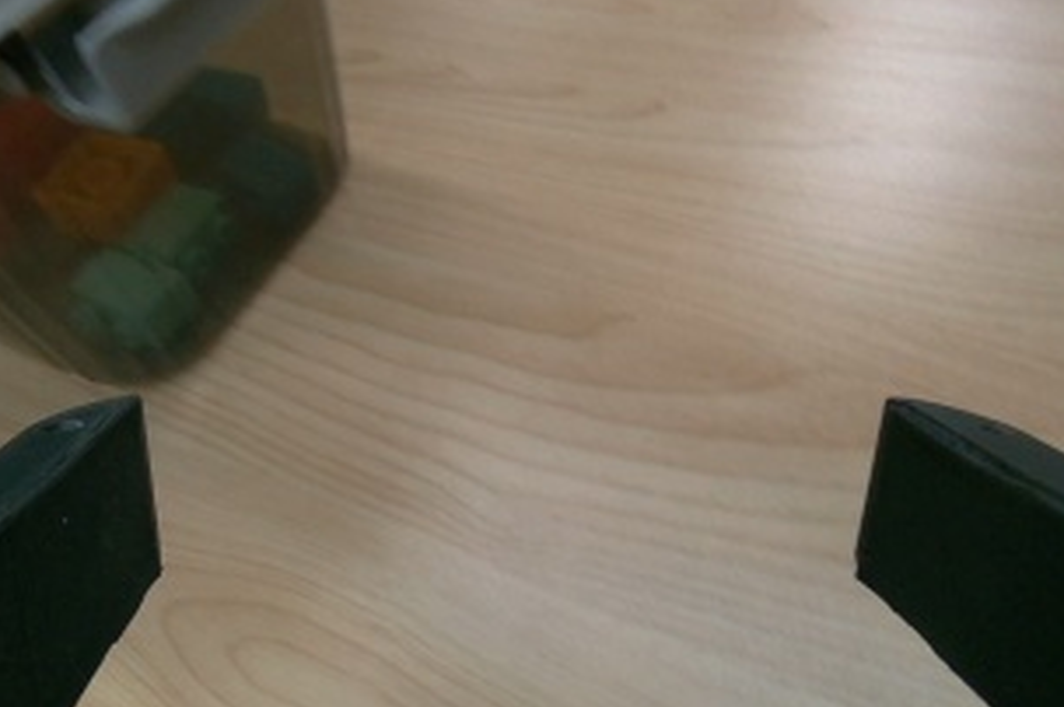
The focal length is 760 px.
The span of the orange-yellow brick from edge to edge is 1.2 in.
In this image, the depth of the orange-yellow brick is roughly 7.6 in.
